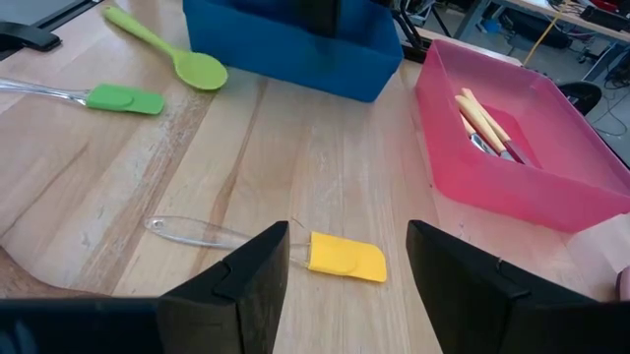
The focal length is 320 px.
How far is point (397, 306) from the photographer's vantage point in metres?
0.226

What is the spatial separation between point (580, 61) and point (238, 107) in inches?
150.47

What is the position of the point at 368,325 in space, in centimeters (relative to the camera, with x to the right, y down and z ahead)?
(3.3, 9.6, 21.1)

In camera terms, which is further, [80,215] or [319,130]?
[319,130]

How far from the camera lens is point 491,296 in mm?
63

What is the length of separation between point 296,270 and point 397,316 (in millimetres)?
76

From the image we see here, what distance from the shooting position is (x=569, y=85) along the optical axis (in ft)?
1.832

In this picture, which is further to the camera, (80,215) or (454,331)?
(80,215)

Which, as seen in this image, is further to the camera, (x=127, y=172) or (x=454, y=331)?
(x=127, y=172)

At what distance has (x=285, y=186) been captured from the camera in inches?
10.84

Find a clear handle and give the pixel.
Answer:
[187, 230]

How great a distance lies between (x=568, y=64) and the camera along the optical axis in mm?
2816

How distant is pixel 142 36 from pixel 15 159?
0.201 meters

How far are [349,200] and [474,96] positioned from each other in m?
0.334

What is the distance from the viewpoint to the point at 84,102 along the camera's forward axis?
27.7 centimetres

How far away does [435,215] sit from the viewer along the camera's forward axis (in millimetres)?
300

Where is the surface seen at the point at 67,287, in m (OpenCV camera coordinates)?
(-0.141, 0.060, 0.179)

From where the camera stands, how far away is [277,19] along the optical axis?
485mm
